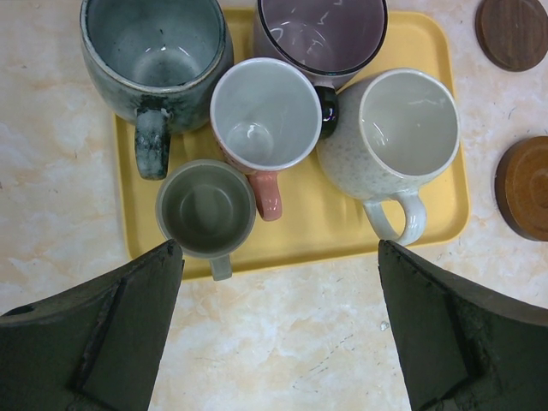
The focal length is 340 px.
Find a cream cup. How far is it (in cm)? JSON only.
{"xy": [409, 124], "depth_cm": 26.6}
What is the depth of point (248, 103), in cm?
24.7
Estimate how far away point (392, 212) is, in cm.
31.0
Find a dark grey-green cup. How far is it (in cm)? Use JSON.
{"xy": [154, 43], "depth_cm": 25.9}
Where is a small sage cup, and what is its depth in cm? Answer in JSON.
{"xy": [205, 208], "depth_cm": 27.1}
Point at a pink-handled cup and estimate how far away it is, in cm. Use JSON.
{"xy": [265, 111], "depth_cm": 25.9}
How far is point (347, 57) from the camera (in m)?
0.257
